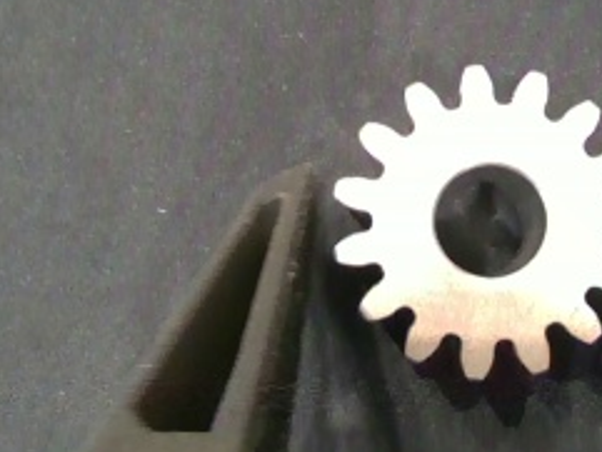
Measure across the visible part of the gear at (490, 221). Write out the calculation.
True span ≈ 3.8 cm
Opposite edges: (490, 78), (490, 368)
Span in the image = 368 - 78 = 290 px
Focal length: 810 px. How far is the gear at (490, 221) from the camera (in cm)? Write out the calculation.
Depth = focal length · true span / span in the image = 810 · 3.8 / 290 = 10.6 cm
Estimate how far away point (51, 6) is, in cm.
13.3
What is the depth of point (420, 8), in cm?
13.6
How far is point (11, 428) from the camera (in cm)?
13.0
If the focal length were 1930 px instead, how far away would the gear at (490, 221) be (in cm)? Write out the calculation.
Depth = focal length · true span / span in the image = 1930 · 3.8 / 290 = 25.3 cm
